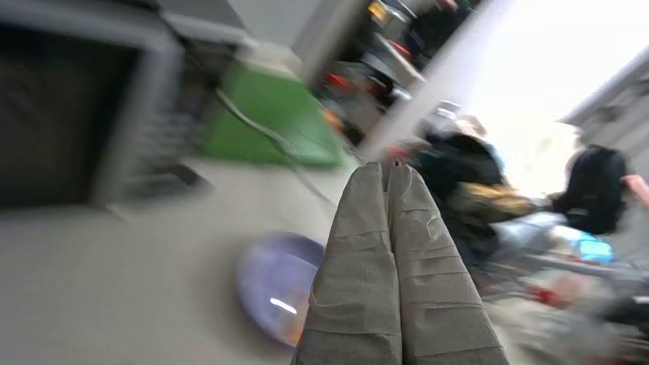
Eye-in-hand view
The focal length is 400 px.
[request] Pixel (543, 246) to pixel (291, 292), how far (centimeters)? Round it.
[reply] Roughly 85 centimeters.
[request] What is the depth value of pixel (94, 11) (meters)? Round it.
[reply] Roughly 0.37 meters.
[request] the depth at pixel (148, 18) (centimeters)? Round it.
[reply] Roughly 41 centimeters.
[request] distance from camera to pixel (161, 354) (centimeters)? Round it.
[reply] Roughly 47 centimeters.
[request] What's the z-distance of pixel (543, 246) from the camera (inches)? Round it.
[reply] Roughly 44 inches.
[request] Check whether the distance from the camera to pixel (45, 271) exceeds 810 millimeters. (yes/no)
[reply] No.
